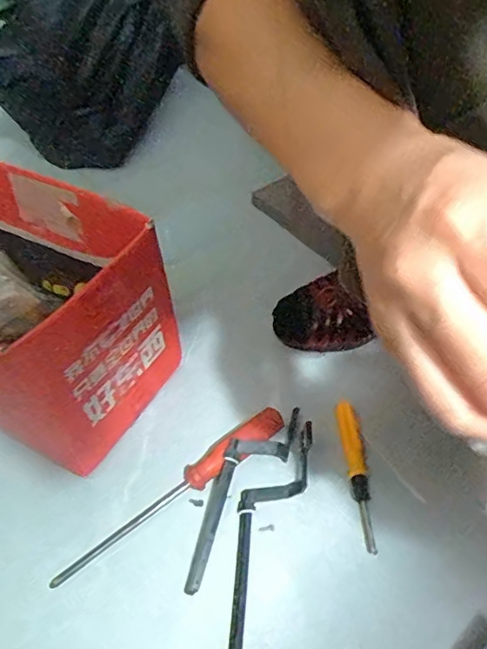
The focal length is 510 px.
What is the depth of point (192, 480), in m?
0.411
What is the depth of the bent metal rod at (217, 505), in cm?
42.4
